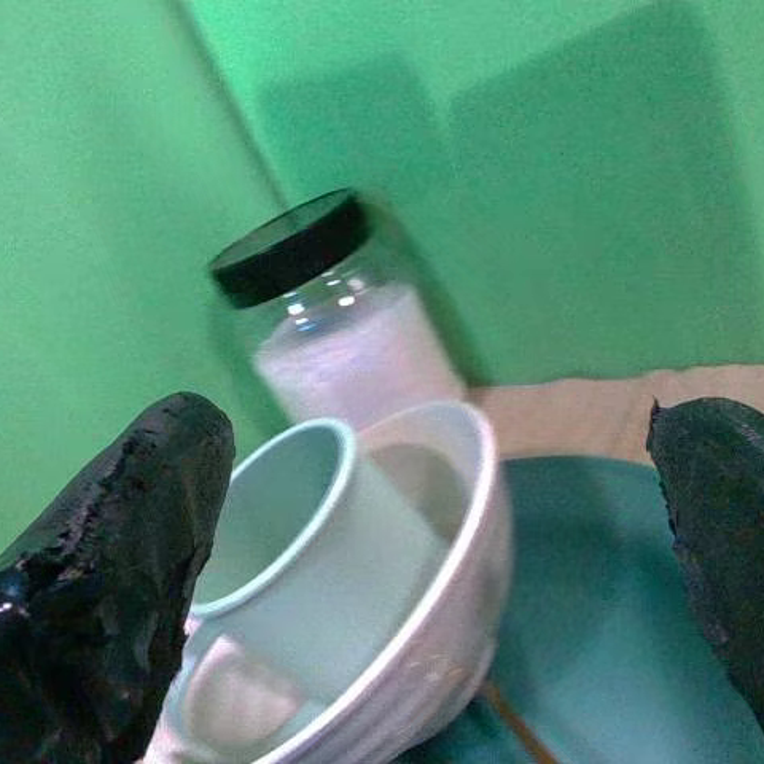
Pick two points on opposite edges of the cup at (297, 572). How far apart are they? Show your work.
Physical size ≈ 12.1 cm
Endpoints: (172, 726), (380, 471)
Apparent size = √((380 − 172)² + (726 − 471)²) = 329 px
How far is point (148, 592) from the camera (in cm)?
7.1
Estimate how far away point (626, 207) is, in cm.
30.6
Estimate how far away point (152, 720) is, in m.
0.071
